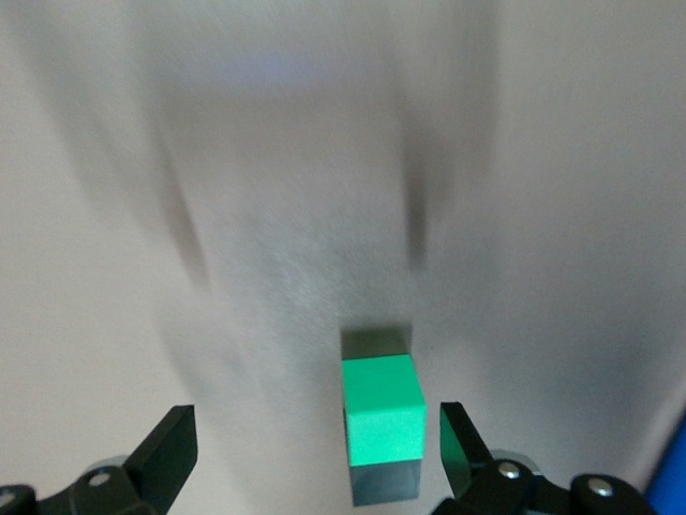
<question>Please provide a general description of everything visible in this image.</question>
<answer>A green block rests on a pale, slightly reflective surface, with dark shadows or reflections around it. Two black gripper fingers with metal screws enter from the lower part of the view, one on either side of the block. A bit of a blue object is visible at the right edge.</answer>
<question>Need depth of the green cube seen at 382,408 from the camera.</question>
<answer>Around 0.174 m</answer>
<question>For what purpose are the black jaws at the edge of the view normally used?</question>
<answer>They are normally used for grasping and holding objects.</answer>
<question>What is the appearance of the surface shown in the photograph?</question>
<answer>It is a plain, pale grey surface with a soft sheen.</answer>
